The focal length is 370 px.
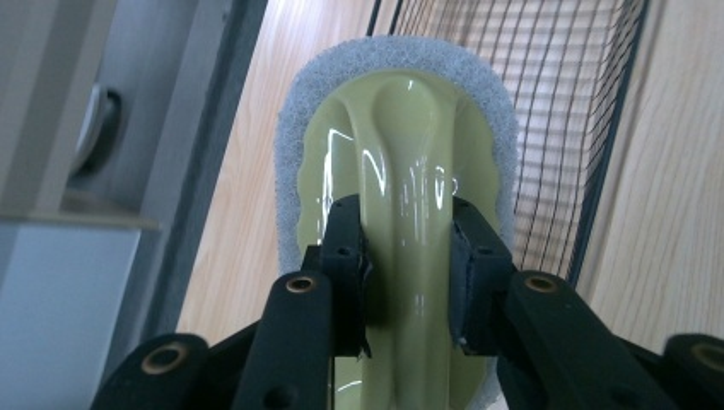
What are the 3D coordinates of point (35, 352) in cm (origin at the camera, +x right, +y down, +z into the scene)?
(-101.3, 45.6, 114.0)

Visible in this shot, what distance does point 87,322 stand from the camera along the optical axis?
123.0cm

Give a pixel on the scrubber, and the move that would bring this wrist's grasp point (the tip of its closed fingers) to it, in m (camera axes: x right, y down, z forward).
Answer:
(402, 171), offset (0.000, -0.015, -0.026)

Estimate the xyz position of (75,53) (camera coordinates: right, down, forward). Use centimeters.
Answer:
(-85.4, -45.2, 109.6)

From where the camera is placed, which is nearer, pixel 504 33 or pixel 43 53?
pixel 504 33

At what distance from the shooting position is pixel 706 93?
0.24m

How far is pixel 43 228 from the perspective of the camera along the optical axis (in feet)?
3.50

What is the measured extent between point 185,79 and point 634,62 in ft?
5.08

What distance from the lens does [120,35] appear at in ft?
5.58

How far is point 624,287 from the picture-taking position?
0.798ft

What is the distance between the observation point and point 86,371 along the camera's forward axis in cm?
127.2

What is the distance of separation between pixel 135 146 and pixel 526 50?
1661 mm

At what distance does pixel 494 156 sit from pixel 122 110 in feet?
6.28

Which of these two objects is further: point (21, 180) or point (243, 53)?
point (243, 53)

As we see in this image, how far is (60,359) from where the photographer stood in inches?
47.18

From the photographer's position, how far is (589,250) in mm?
255

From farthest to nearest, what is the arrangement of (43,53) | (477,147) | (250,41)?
1. (250,41)
2. (43,53)
3. (477,147)

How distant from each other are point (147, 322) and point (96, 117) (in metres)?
0.91
